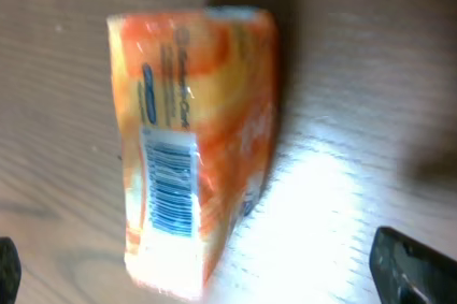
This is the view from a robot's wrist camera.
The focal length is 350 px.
**How far are the tips of the gripper jaws from the barcode at pixel [170, 146] in cm? Use a full sentence.**
Right now, the barcode at pixel [170, 146] is 3.5 centimeters from the gripper tips.

**Figure out the three-component gripper-frame offset to the packet at pixel [194, 57]. Measure in cm. Use a full sentence.**
To land the fingertips on the packet at pixel [194, 57], translate the gripper 0.2 centimeters right, 5.5 centimeters up and 0.3 centimeters forward.

